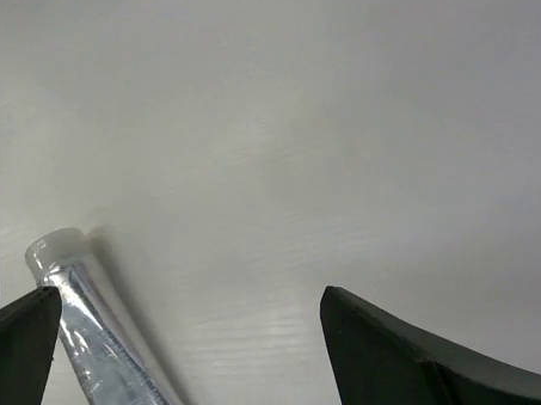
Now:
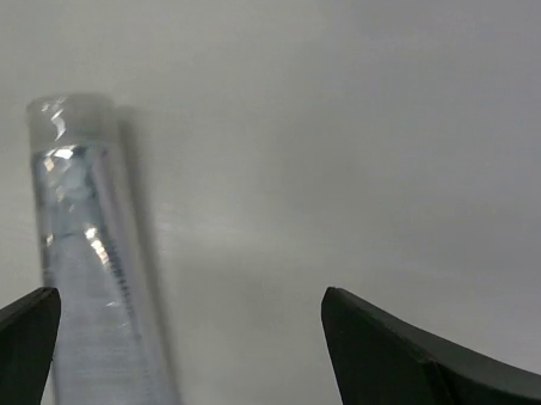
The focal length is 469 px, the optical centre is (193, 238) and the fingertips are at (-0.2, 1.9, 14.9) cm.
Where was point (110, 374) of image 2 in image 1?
out of view
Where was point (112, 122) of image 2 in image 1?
[80, 240]
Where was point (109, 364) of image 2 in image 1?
out of view
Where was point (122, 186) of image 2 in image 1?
[103, 284]
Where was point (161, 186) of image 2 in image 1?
[141, 281]
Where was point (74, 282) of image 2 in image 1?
[93, 359]
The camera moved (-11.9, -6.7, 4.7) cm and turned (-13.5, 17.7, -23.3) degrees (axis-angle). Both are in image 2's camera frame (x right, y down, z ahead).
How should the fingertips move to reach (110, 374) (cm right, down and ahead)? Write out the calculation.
In image 1: out of view, so can't triangulate
Depth ~ 26.9 cm
Right of the camera = (x - centre x) * depth / focal length = (110 - 193) * 26.9 / 469 = -4.8 cm
Down from the camera = (y - centre y) * depth / focal length = (374 - 238) * 26.9 / 469 = 7.8 cm
Offset = (right, down, depth) - fingertips = (-4.8, 7.8, 26.9) - (-0.2, 1.9, 14.9) = (-4.6, 5.9, 12.0) cm
Between the fingers? no
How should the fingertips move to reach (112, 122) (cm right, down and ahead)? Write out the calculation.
In image 1: (80, 240)
Lens distortion: small
Without the rotation = (80, 240) rotated by (13.5, -17.7, 23.3) degrees = (-61, 35)
Disparity in x = -61 - 112 = -173 px
Pixels from centre = -61 - 193 = -254 px
Depth = (focal length * move right - pixels from centre * move ahead) / disparity = (469 * (-11.9) - (-254) * 4.7) / (-173) = (-5581.1 - (-1193.8)) / (-173) = -4387.3 / (-173) = 25.4 cm
Right of the camera = (x - centre x) * depth / focal length = (112 - 193) * 25.4 / 469 = -4.4 cm
Down from the camera = (y - centre y) * depth / focal length = (122 - 238) * 25.4 / 469 = -6.3 cm
Offset = (right, down, depth) - fingertips = (-4.4, -6.3, 25.4) - (-0.2, 1.9, 14.9) = (-4.2, -8.2, 10.5) cm
Between the fingers? no
